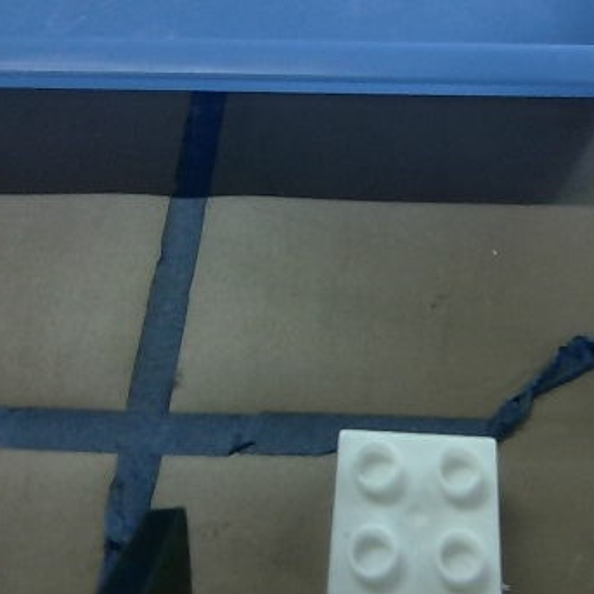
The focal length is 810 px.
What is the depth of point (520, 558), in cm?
16.8
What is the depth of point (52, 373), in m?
0.191
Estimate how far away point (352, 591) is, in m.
0.147
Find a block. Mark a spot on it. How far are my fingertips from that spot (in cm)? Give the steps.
Where the fingertips would meet: pixel (429, 525), depth ≈ 16.0 cm
Block: pixel (414, 551), depth ≈ 15.1 cm
Forward = object depth − fingertip depth = 15.1 − 16.0 = -0.9 cm
Right of the fingertips ≈ -0.4 cm
Down from the fingertips ≈ 0.1 cm
Total distance = √(forward² + right² + down²) = √((-0.9)² + (-0.4)² + 0.1²) = 1.0 cm
